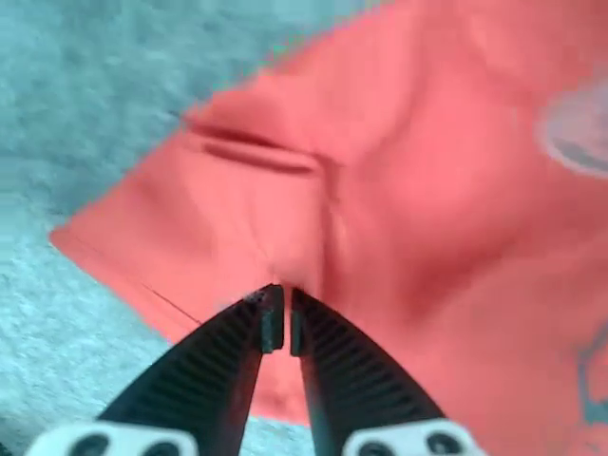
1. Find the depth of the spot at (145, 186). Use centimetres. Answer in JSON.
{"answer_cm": 12.8}
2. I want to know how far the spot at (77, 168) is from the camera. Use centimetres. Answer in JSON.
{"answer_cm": 13.0}
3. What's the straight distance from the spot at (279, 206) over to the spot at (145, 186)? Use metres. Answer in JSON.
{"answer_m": 0.041}
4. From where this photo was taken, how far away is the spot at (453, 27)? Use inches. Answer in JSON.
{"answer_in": 4.0}
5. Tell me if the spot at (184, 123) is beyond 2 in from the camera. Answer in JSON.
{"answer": true}
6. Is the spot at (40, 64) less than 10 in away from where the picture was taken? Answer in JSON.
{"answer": true}
